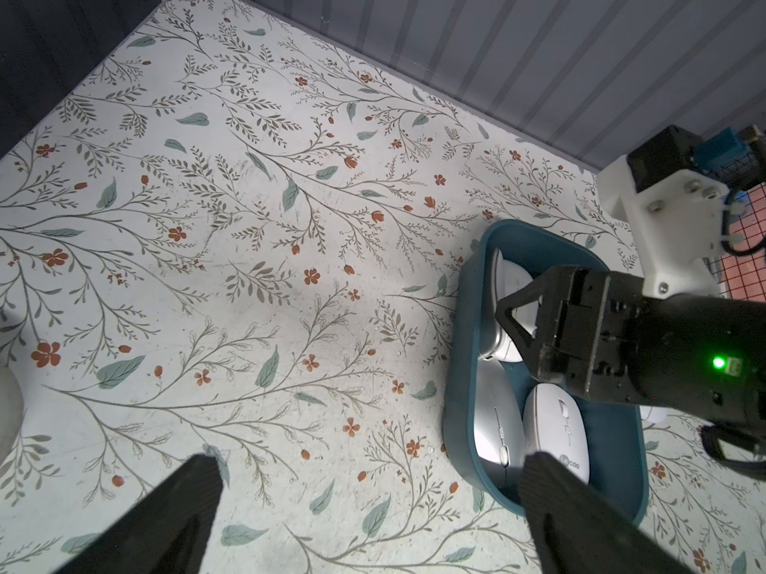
> For alignment with the white mouse seen at column 553, row 423, what lateral step should the arm take? Give it in mm. Answer in JSON. Count right as positive.
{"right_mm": 173}
> What distance lies between the silver mouse seen at column 499, row 435 and the tips of the gripper? Give it in mm. Answer in JSON.
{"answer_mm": 229}
> How much further along its pointing direction must the tool tip go to reach the level of the white mouse seen at column 553, row 423? Give it in mm. Answer in JSON.
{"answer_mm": 149}
